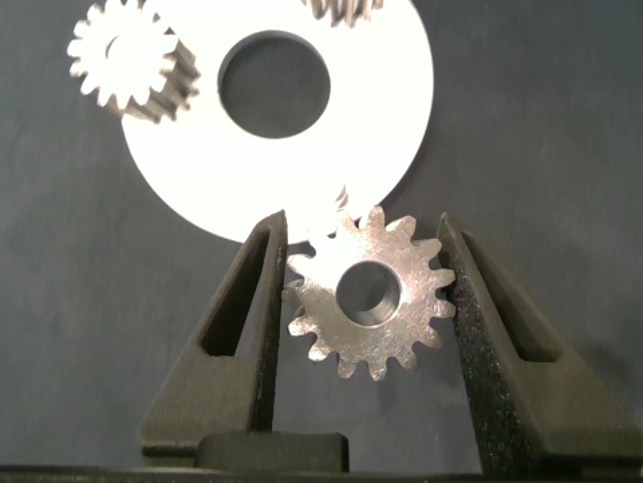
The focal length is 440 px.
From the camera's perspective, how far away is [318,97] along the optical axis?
0.200 metres

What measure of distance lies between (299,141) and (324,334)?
0.114 metres

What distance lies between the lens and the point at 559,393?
0.232 feet

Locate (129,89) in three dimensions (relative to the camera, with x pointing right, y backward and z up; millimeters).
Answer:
(-74, -167, 58)

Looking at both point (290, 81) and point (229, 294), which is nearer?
point (229, 294)

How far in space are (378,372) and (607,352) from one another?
15.2cm

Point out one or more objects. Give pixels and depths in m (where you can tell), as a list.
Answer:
- white disc plate (399, 114): 0.195 m
- smaller gear (369, 295)

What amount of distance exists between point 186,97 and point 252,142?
0.035 metres

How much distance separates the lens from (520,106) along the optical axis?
20.0 cm

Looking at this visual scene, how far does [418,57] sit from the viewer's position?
196 mm

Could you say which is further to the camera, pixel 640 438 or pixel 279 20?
pixel 279 20

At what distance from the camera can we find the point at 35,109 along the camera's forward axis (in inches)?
8.02

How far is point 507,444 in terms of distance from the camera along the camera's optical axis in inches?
2.94

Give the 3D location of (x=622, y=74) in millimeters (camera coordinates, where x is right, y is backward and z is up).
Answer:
(139, -198, 77)

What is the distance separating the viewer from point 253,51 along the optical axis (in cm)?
20.1

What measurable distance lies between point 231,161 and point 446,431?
0.157m

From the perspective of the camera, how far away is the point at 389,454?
19.9 cm

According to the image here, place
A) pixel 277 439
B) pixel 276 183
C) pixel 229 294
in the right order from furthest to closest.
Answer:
pixel 276 183 → pixel 229 294 → pixel 277 439
